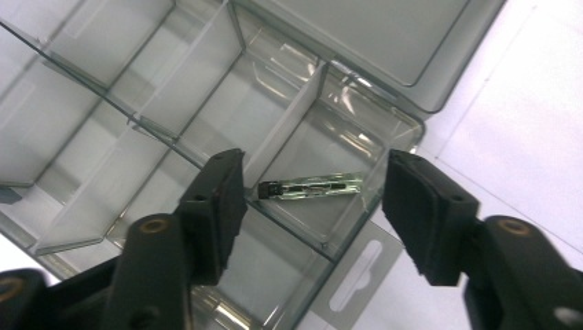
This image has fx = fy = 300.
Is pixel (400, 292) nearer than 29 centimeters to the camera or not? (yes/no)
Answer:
yes
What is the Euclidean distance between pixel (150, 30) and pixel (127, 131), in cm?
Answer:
7.7 centimeters
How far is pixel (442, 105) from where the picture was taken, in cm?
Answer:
15.8 centimeters
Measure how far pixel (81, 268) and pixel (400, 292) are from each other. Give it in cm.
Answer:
16.2 centimeters
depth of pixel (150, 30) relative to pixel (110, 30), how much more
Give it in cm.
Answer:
2.3 centimeters
